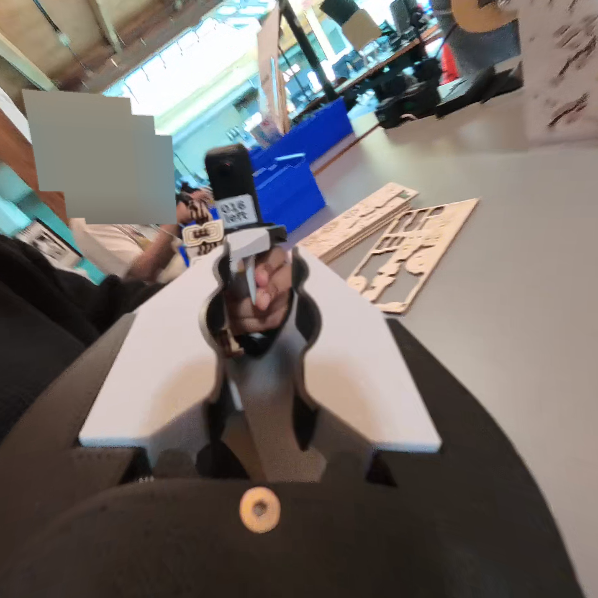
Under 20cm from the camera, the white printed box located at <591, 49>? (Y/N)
N
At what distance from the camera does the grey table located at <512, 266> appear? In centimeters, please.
The camera is 27.0cm from the grey table located at <512, 266>.
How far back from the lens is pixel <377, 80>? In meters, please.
Estimated at 2.651m.
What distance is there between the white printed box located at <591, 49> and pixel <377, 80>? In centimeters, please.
Around 284.1cm.
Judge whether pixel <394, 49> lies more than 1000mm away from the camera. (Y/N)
Y
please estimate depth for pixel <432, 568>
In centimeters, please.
4.9cm from the camera.
